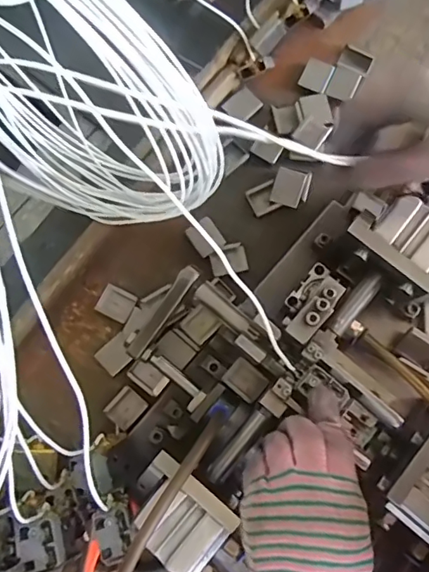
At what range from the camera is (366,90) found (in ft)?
1.615

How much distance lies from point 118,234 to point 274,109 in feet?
0.624

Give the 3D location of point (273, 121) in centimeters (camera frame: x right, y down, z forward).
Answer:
(5.6, -15.5, 48.3)

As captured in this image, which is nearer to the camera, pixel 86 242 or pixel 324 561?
pixel 324 561

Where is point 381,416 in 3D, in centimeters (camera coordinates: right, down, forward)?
(12.2, 9.5, 36.4)

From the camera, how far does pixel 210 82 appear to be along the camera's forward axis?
47.7 cm

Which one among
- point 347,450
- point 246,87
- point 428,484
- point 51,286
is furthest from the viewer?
point 246,87

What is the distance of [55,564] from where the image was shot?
0.315m

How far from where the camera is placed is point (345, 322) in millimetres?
378

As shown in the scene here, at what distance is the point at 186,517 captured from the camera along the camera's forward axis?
1.107ft

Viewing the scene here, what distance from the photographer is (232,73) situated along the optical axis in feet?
1.563

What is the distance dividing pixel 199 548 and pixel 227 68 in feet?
1.329

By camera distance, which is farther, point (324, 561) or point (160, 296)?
point (160, 296)

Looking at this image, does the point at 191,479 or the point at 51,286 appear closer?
the point at 191,479

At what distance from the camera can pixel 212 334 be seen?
429 millimetres

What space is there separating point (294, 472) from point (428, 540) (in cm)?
13.8

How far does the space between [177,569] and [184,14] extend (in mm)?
490

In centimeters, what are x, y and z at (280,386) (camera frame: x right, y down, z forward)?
(4.7, 7.2, 36.1)

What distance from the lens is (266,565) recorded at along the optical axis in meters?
0.305

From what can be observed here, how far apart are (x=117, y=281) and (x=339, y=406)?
22.5cm

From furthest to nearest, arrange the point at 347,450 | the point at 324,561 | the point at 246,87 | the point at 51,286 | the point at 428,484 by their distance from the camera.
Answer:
the point at 246,87, the point at 51,286, the point at 428,484, the point at 347,450, the point at 324,561

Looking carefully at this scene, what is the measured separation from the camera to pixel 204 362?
1.402 feet

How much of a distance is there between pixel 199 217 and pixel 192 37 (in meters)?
0.199
